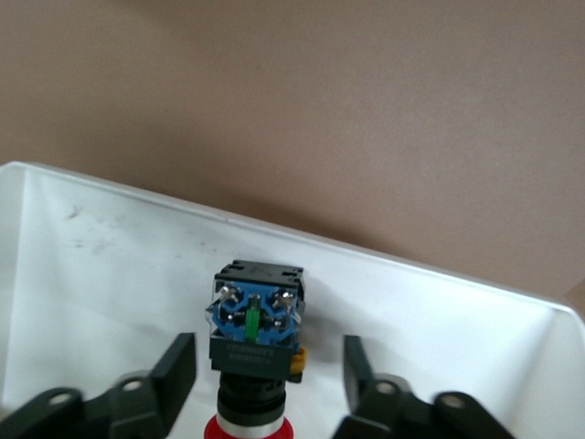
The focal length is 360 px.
- wrist view, how much up or down to line the jaws with the pulled-out drawer seen at (109, 275)? Round it. Spell it out.
- Up three centimetres.
- wrist view, how much up or down to line the jaws with the red button seen at (257, 342)? Round it. Spell it out.
- Up one centimetre.
- does the tool need to go right to center on the pulled-out drawer seen at (109, 275)
- No.
- Along the gripper's pointing direction, would the pulled-out drawer seen at (109, 275) lie beyond a 4 centimetres advance?
- No.
